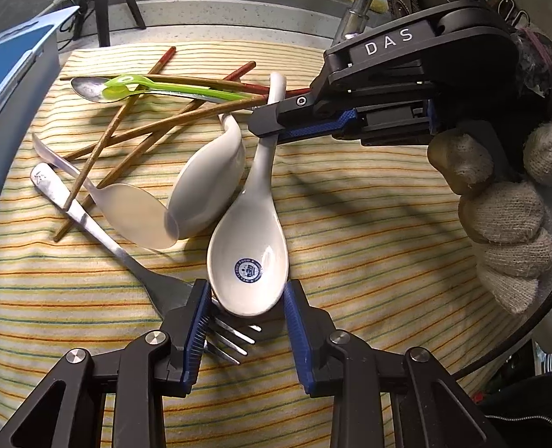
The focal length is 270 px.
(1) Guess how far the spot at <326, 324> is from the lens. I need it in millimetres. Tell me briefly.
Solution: Approximately 91 millimeters.
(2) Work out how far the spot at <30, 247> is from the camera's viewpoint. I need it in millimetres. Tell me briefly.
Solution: Looks like 107 millimeters.
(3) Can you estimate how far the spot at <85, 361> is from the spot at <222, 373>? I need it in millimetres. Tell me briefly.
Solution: That's roughly 70 millimeters.
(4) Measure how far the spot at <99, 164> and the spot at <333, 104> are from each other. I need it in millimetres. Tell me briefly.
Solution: The distance is about 149 millimeters.
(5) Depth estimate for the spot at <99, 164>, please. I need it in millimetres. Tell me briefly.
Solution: That's 149 millimeters.
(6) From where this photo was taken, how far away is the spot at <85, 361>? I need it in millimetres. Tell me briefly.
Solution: Around 57 millimeters.
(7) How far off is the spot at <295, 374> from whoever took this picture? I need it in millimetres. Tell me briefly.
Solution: About 121 millimeters.
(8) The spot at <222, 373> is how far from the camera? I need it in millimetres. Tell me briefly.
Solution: It's 113 millimeters away.
